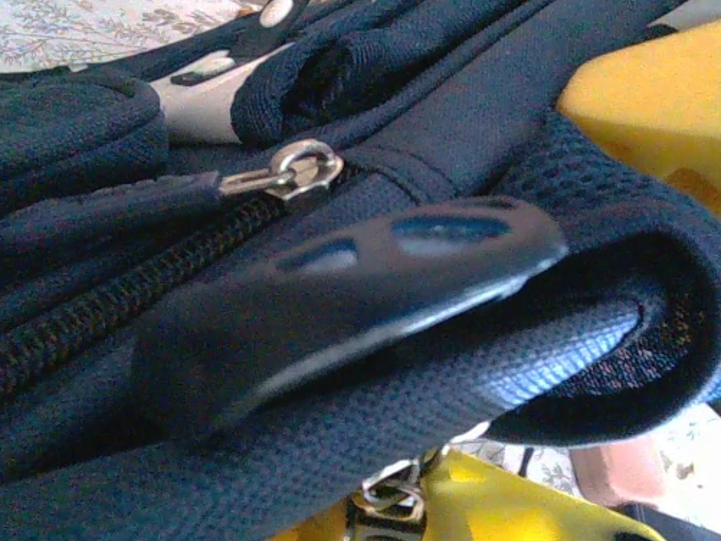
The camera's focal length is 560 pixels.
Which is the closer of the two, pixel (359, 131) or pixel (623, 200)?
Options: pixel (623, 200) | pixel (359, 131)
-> pixel (623, 200)
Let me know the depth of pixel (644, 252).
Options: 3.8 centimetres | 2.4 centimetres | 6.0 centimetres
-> 6.0 centimetres
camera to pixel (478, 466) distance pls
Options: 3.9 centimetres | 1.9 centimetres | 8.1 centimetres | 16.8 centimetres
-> 8.1 centimetres
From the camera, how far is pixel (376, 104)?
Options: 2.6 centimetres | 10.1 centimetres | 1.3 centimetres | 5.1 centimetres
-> 10.1 centimetres
